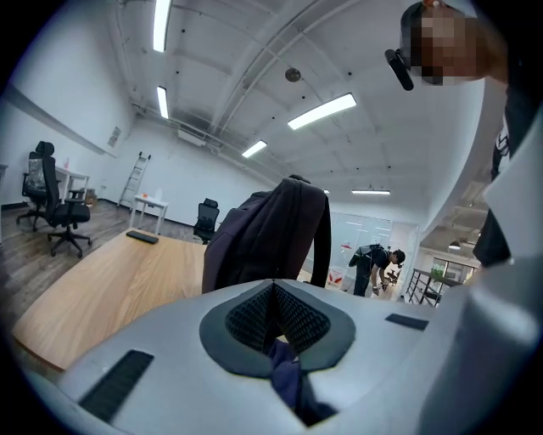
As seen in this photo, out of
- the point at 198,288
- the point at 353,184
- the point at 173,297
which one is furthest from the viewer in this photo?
the point at 353,184

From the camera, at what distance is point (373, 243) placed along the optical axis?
12.903ft

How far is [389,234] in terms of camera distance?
11.892 ft

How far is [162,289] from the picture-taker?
289 millimetres

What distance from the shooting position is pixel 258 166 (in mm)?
5080

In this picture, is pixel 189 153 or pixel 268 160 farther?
pixel 268 160

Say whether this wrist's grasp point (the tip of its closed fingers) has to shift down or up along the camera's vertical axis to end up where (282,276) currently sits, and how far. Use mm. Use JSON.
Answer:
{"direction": "down", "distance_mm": 55}

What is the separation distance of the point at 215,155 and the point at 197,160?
0.717m

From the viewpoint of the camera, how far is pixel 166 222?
141.14 inches

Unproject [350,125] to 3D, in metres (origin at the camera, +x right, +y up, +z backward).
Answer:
(1.847, 2.176, -2.375)

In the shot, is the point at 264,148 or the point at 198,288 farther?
the point at 264,148

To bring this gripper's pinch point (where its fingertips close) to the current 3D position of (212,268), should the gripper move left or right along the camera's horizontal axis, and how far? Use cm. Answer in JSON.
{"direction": "left", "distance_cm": 11.9}

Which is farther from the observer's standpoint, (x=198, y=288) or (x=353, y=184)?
(x=353, y=184)

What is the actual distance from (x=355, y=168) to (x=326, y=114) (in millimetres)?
3174

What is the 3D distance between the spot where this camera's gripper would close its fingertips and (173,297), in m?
0.386

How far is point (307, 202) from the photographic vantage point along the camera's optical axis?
24.1 cm

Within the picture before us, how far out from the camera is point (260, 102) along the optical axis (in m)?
2.467

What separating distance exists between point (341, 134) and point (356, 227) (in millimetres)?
3453

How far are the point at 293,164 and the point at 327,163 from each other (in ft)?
4.744

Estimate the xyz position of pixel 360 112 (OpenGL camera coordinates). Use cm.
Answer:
(183.6, 220.0, -193.2)

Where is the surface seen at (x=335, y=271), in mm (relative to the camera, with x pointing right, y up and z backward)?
(362, -311, -666)

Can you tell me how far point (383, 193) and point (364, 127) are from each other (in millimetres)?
1976

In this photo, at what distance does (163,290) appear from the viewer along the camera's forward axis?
0.944 ft

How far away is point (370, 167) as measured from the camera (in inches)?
138.68

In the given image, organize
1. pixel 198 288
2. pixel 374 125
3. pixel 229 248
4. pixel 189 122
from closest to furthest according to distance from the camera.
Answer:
pixel 229 248
pixel 198 288
pixel 374 125
pixel 189 122

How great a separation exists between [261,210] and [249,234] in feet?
0.155

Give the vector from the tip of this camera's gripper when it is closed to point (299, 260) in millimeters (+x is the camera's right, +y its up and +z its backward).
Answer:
(45, -30, -128)
